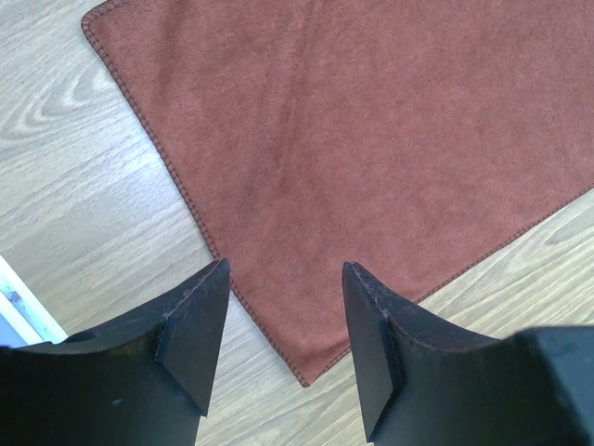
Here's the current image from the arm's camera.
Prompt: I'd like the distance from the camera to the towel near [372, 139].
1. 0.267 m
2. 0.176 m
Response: 1.

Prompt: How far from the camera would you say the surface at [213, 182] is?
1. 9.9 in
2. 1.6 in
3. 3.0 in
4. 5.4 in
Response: 1.

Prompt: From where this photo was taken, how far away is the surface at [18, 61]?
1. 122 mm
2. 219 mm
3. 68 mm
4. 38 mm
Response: 2.

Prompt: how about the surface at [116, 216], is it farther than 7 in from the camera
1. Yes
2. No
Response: 1.

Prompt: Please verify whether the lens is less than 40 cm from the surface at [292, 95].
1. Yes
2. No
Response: 1.

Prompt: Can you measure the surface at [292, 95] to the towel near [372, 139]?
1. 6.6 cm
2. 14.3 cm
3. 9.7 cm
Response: 1.

